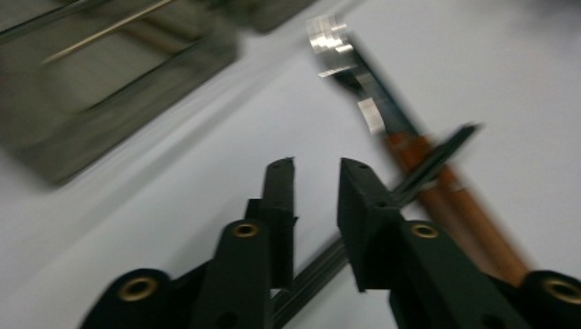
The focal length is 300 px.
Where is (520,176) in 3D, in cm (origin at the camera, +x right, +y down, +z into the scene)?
(14.2, 0.7, 18.2)

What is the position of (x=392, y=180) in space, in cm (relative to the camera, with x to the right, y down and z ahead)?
(6.0, 0.9, 17.4)

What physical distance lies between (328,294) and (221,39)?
0.161 metres

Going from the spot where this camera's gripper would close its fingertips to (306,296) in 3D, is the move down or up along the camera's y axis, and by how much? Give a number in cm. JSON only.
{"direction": "down", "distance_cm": 5.3}

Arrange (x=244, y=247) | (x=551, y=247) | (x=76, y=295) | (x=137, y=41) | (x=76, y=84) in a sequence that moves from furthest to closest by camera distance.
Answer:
(x=137, y=41)
(x=76, y=84)
(x=551, y=247)
(x=76, y=295)
(x=244, y=247)

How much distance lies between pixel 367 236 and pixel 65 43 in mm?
243

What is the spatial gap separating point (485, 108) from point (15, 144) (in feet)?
0.891

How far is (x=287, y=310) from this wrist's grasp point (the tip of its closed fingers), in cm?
5.5

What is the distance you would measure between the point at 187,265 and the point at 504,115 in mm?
228

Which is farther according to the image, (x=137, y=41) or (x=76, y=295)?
(x=137, y=41)

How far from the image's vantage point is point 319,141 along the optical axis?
0.602ft

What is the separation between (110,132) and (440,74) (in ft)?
0.747

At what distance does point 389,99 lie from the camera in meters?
0.200

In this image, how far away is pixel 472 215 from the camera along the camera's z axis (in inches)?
6.04

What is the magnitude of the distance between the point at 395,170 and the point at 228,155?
9.9cm

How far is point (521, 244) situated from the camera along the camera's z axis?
0.158 m

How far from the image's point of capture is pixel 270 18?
22.4 cm

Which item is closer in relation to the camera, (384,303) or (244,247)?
(244,247)

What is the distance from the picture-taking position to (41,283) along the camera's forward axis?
13.1 centimetres

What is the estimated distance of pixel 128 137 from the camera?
17.3 centimetres

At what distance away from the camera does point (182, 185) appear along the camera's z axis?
0.161 meters

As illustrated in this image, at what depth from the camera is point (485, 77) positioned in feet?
0.752

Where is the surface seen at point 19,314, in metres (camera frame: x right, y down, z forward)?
(-0.113, 0.063, 0.124)

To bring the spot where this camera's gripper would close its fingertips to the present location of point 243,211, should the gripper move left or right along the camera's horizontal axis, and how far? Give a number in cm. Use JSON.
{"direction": "left", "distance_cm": 3.4}

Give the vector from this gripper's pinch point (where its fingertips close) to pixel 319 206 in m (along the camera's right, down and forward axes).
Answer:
(0.006, 0.015, 0.048)

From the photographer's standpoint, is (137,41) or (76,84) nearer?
(76,84)

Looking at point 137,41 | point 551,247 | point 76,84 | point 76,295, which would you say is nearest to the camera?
point 76,295
